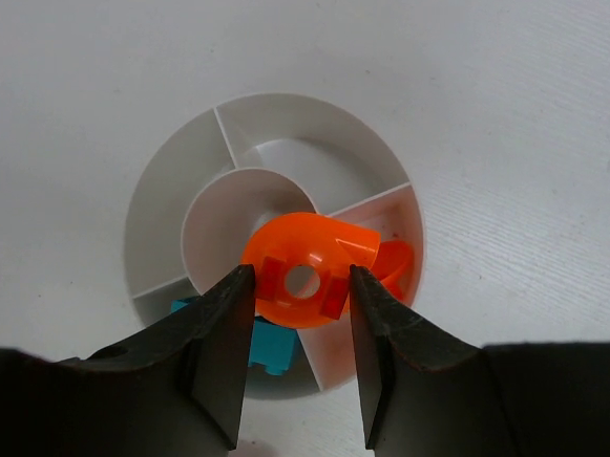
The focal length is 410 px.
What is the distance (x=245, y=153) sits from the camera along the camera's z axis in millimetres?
229

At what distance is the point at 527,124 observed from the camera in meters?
0.27

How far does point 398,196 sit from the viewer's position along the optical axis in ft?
0.64

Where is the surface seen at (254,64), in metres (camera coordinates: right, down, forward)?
(-0.037, -0.121, 0.303)

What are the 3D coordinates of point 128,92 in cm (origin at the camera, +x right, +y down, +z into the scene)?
(-13.6, -10.5, 31.8)

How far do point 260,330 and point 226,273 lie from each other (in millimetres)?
32

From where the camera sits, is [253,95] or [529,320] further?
[529,320]

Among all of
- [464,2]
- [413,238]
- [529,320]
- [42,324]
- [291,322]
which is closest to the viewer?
[291,322]

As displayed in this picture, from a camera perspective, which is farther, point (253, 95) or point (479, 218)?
point (479, 218)

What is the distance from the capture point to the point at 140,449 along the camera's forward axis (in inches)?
2.34

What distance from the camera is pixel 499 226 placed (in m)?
0.27

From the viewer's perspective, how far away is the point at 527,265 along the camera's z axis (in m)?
0.26

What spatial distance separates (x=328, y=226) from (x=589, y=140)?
0.709ft

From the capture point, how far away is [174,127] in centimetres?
31.0

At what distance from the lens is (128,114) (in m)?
0.32

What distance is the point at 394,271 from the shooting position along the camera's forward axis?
202 mm

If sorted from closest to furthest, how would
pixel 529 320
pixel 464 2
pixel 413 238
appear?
pixel 413 238, pixel 529 320, pixel 464 2

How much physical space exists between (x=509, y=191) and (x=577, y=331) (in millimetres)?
99

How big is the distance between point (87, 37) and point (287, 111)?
221 millimetres

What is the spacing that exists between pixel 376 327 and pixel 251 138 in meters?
0.18

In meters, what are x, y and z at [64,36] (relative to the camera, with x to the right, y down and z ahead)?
(-0.192, -0.154, 0.331)

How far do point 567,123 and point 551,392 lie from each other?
29.2 cm

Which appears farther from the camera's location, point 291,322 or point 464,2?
point 464,2
